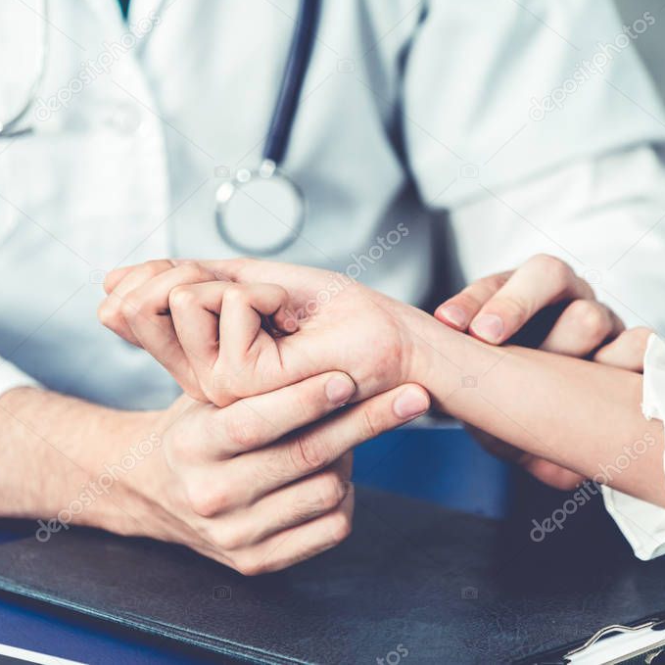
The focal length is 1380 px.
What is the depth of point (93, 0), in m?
0.689
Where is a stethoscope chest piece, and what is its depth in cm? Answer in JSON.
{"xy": [260, 211], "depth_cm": 70.2}
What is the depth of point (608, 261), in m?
0.718
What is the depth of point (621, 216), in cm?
72.8
